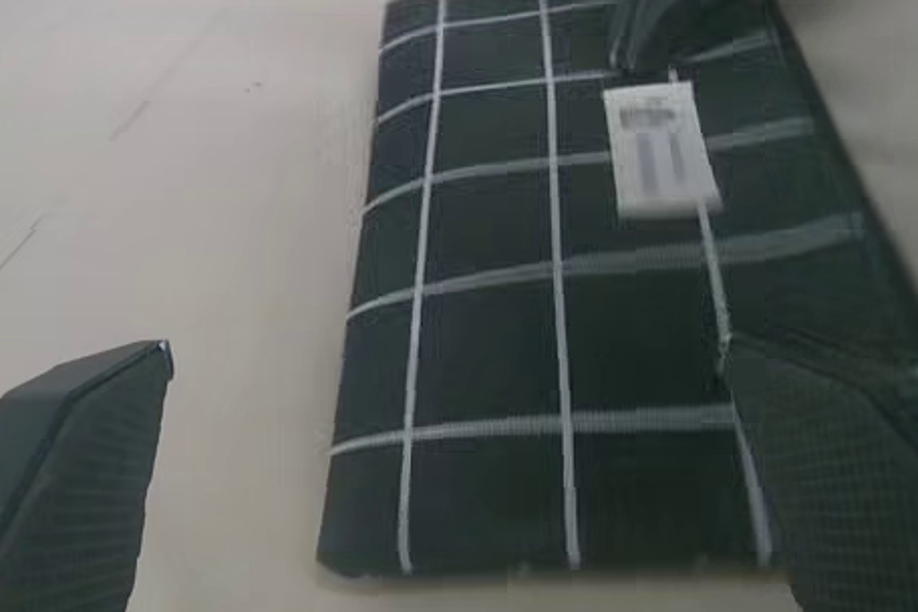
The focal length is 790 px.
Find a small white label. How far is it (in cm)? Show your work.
Position in the image: (657, 143)
Edge pixels: (613, 156), (705, 145)
Apparent size = √((705 − 613)² + (156 − 145)²) = 93 px
Actual size ≈ 2.3 cm
Distance = focal length × actual size ÷ apparent size = 790 × 2.3 ÷ 93 = 19.5 cm
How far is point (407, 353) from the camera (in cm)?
19.2
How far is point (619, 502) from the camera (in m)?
0.152
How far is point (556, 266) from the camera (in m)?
0.192
